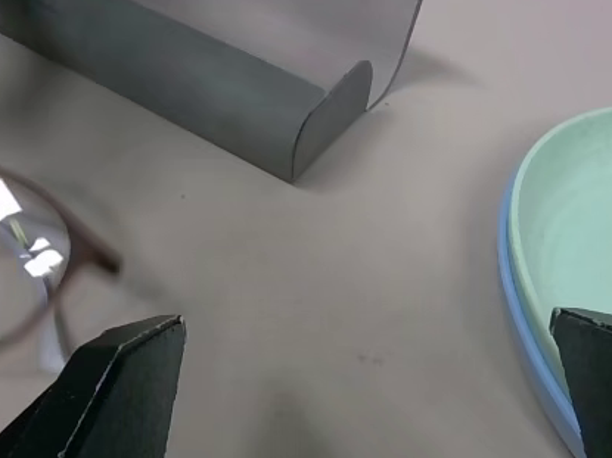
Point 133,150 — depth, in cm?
It's about 19.2 centimetres away.

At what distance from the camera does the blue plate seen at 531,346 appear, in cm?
That's 13.4 centimetres.

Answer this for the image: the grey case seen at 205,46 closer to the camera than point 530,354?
nope

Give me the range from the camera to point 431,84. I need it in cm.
The camera is 23.9 centimetres from point 431,84.

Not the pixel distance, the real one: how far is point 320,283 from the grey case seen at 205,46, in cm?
8.2 centimetres or so.

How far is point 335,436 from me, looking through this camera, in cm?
The camera is 13.5 centimetres from point 335,436.

